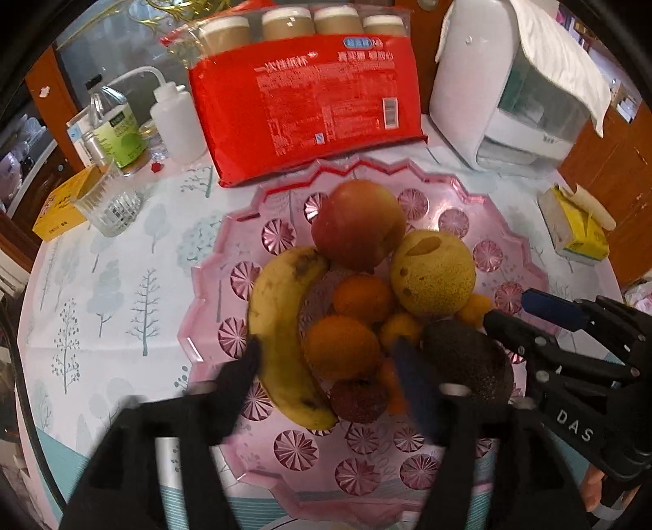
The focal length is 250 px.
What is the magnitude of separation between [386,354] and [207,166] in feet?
1.07

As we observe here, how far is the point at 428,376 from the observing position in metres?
0.08

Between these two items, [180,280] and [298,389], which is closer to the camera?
[298,389]

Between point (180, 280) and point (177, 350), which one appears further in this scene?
point (180, 280)

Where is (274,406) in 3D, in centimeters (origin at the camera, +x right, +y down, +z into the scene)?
(-3.2, 8.4, 14.4)

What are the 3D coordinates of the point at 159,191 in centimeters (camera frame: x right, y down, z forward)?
(-23.4, -12.0, 28.5)

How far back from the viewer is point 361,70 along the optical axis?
209 millimetres

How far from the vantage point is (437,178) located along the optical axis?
7.84 inches

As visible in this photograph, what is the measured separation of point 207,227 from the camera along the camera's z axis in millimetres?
254

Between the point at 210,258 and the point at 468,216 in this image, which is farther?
the point at 468,216

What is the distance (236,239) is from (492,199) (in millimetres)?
328

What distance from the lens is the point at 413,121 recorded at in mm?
280

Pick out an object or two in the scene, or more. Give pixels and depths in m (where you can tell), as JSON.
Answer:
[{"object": "yellow pear", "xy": [432, 273], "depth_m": 0.155}, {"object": "white appliance", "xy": [489, 102], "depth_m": 0.197}, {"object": "pink plastic tray", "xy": [204, 285], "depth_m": 0.152}, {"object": "glass", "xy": [110, 208]}, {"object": "small dark red fruit", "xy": [359, 400], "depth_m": 0.135}, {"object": "yellow tissue box", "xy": [579, 228]}]

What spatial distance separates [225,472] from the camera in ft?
0.49

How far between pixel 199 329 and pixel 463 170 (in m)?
0.38

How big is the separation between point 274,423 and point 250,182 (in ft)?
0.85

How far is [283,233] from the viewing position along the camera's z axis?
0.20 m

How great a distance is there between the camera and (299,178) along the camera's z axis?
0.629 feet
